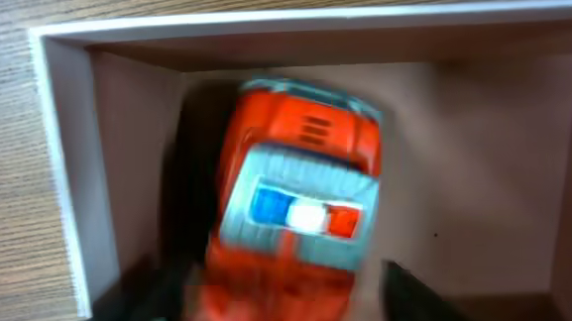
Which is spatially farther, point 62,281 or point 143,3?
point 62,281

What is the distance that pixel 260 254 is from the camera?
0.294 ft

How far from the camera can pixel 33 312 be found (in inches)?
6.60

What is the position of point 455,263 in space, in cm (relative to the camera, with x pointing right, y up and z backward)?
(8.9, -5.4, -16.8)

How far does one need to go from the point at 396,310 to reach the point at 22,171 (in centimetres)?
17.6

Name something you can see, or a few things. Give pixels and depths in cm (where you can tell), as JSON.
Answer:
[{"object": "container", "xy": [60, 182]}, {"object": "car", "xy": [298, 182], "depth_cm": 9.2}]

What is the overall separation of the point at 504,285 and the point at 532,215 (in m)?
0.041

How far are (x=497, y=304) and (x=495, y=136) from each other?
9.3 centimetres

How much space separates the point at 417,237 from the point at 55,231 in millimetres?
184

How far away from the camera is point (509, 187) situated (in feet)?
0.531

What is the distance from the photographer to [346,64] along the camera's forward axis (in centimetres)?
14.8

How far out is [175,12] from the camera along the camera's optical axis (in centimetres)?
14.4

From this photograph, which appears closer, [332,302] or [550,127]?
[332,302]

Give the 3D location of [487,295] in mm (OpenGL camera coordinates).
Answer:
(109, -73, -172)

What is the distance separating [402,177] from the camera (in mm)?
158

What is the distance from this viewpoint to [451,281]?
170 mm

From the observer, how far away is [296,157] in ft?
0.309

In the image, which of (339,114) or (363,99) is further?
(363,99)
